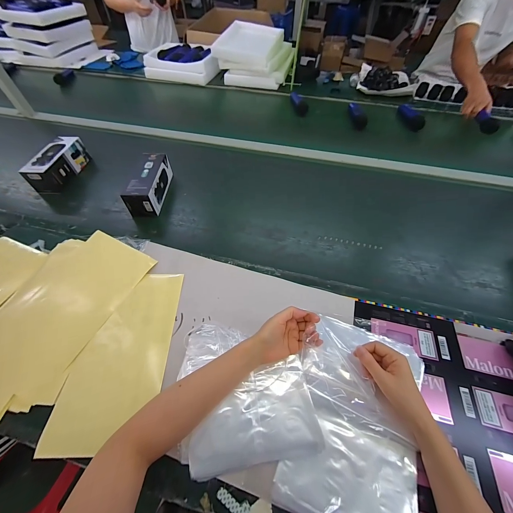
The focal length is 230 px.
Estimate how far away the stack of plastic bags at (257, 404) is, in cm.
36.5
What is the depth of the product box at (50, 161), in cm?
73.0
